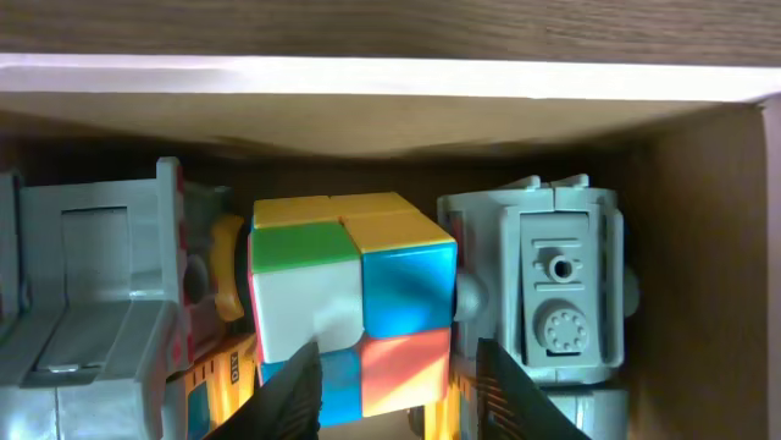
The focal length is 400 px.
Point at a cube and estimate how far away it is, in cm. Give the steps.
Pixel: (405, 359)
Opposite edges: (361, 378), (446, 367)
Size in pixels = √((446 − 361)² + (378 − 367)²) = 86 px
Physical size ≈ 2.4 cm
Distance = focal length × physical size / size in pixels = 400 × 2.4 / 86 = 11.2 cm
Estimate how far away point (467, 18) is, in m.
0.174
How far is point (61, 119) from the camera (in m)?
0.089
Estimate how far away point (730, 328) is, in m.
0.082
